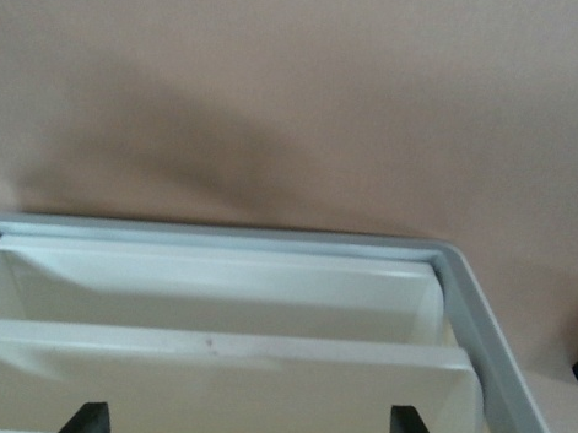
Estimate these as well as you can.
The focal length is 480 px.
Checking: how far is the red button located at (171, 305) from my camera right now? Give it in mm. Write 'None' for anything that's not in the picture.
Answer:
None
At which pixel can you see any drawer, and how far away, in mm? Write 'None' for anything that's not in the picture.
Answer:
(215, 357), 209 mm
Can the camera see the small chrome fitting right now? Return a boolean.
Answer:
False
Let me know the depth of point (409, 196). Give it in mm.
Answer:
About 271 mm
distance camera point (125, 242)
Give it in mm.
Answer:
About 274 mm
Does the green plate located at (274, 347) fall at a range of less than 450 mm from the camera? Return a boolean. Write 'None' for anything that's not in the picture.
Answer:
None
